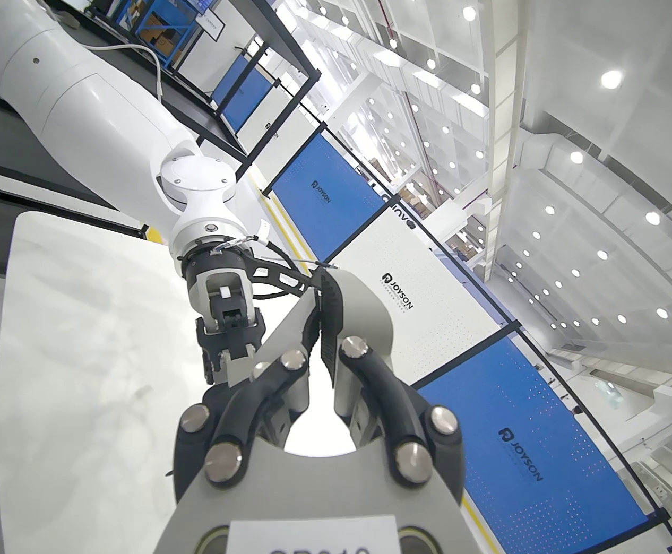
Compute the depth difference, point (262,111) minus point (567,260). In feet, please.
-6 feet.
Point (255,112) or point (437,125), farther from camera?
Point (437,125).
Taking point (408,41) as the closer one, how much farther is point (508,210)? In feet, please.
3 feet.
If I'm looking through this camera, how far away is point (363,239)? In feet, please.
5 feet.
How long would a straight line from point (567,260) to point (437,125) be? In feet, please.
9 feet.
